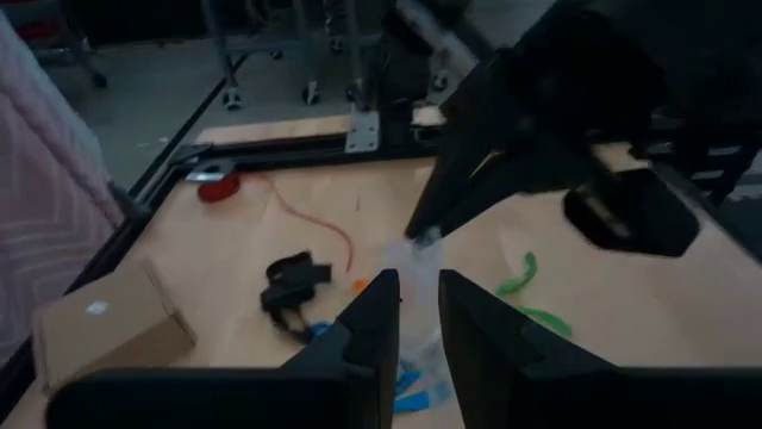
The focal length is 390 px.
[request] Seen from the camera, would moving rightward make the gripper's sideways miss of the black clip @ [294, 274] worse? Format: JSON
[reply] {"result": "yes"}
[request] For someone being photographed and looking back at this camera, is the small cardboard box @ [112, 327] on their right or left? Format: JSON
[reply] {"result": "right"}
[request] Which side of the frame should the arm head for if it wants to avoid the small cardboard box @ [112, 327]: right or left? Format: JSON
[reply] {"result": "right"}
